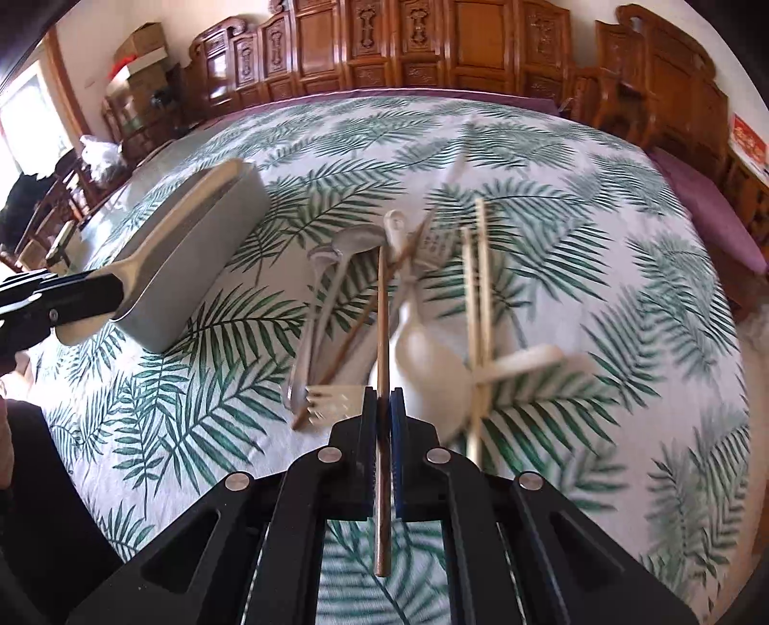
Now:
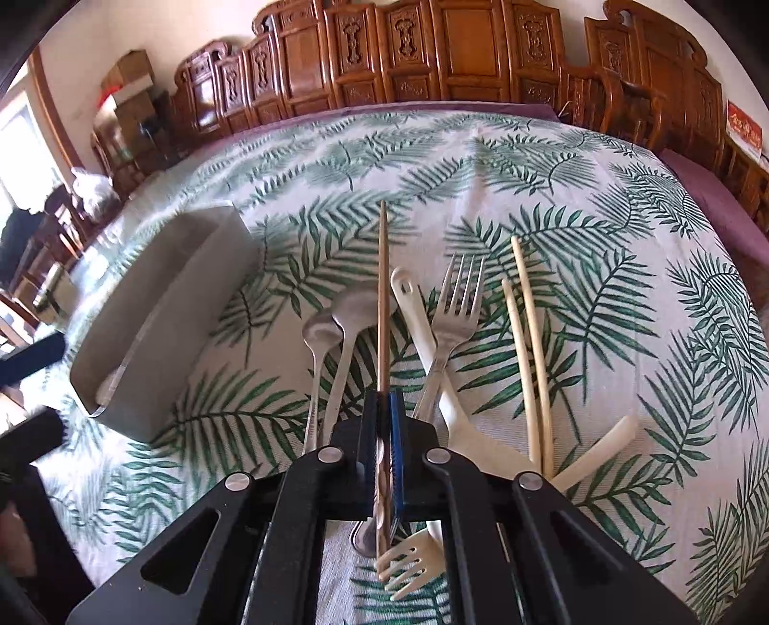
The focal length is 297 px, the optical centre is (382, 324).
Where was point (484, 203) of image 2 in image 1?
[464, 174]
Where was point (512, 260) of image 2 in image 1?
[478, 216]
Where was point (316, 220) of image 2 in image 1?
[322, 181]
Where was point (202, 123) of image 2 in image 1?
[213, 96]
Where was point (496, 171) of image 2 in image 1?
[480, 150]
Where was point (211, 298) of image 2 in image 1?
[230, 234]
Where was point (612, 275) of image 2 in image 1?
[569, 234]
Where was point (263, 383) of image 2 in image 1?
[269, 296]
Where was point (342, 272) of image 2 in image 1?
[340, 218]
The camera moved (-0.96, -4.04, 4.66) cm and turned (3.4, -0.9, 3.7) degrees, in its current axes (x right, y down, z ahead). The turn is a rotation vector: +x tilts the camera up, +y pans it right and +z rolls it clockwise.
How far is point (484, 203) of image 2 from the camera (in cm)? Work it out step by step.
Same point in image 1: (464, 174)
Lens distortion: too large to triangulate
Depth by eye ≈ 24.0 cm
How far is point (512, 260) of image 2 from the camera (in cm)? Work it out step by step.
Same point in image 1: (478, 216)
Lens distortion: too large to triangulate
Depth by eye ≈ 19.5 cm
